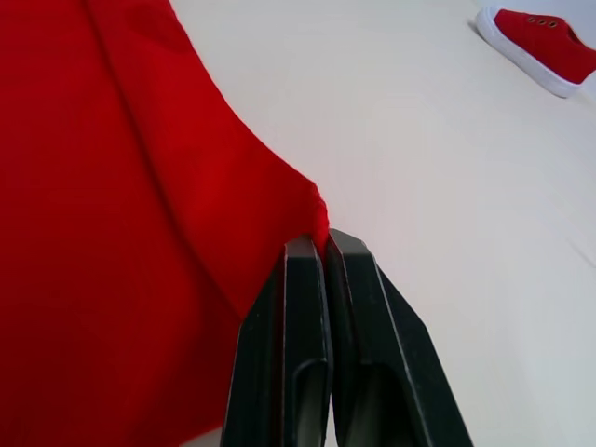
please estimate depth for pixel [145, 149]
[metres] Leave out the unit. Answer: 0.157
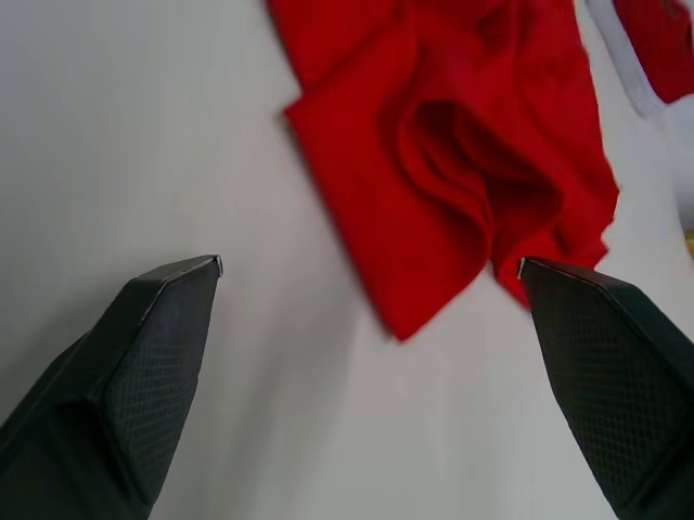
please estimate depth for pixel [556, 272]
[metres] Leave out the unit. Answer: 0.083
